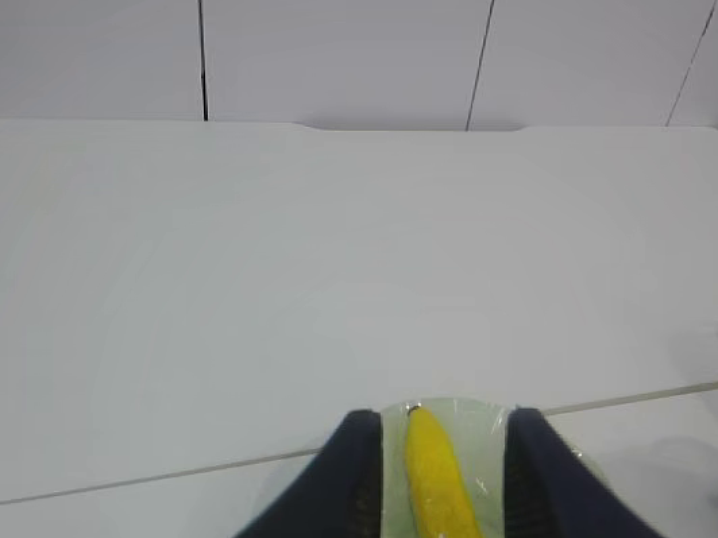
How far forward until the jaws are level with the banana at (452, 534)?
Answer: Estimated 0.244 metres.
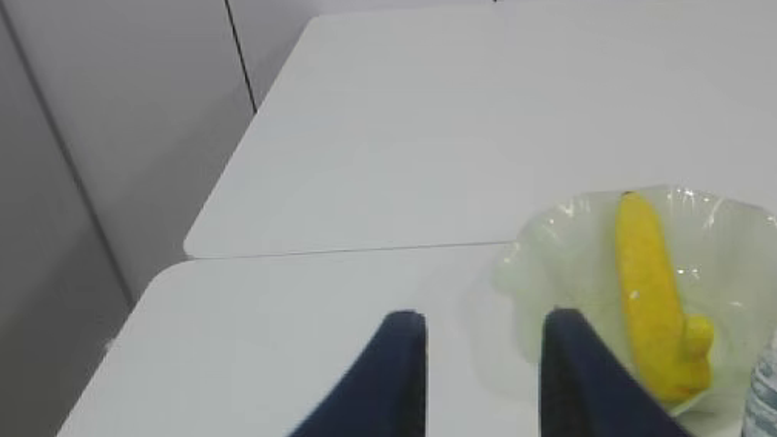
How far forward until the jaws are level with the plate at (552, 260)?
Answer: Estimated 0.390 metres.
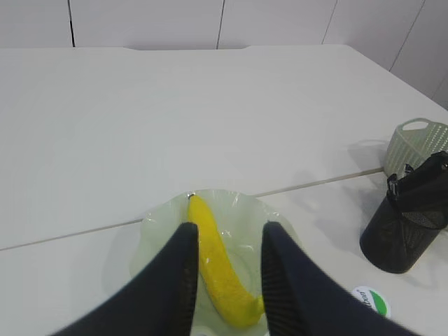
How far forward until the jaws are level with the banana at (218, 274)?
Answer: Estimated 0.238 metres.
